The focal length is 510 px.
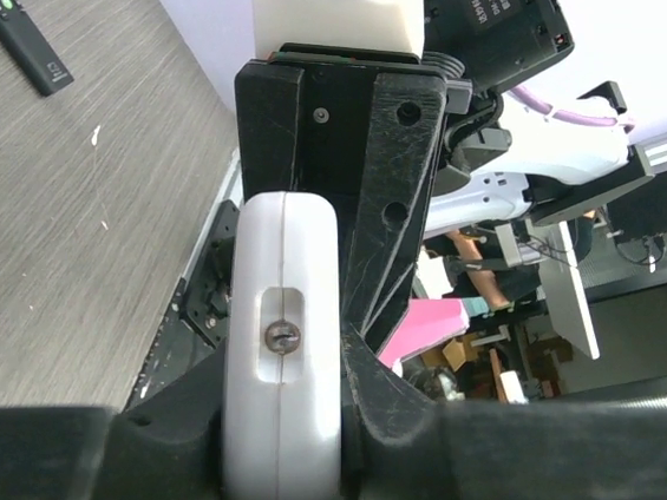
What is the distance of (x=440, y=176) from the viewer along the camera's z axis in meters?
0.315

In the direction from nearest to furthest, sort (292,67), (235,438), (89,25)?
1. (235,438)
2. (292,67)
3. (89,25)

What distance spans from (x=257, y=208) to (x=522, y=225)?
40.54 inches

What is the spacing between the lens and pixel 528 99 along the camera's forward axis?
364mm

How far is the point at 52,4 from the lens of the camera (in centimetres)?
45.5

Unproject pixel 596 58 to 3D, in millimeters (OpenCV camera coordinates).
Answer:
(354, -259, 713)

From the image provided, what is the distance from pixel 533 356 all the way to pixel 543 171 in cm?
471.8

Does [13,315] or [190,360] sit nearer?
[190,360]

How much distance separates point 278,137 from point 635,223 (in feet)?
3.097

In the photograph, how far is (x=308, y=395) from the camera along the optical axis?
0.236ft

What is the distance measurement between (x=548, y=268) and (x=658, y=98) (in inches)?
16.46

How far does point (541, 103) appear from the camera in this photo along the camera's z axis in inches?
14.67

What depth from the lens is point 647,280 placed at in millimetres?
4724

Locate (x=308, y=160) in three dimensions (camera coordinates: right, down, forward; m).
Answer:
(-0.009, -0.033, 0.188)

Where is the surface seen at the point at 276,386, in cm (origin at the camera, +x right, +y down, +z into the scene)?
(-0.8, 1.9, 7.2)

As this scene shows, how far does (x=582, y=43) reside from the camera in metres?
0.701

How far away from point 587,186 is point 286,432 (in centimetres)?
47.2

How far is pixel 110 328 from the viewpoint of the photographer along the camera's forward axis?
39.9 cm

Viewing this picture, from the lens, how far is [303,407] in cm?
7.1

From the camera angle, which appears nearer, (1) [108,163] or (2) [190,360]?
(2) [190,360]

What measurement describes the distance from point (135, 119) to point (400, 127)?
436mm

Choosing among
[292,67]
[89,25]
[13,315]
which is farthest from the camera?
[89,25]

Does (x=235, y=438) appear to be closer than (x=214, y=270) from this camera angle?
Yes
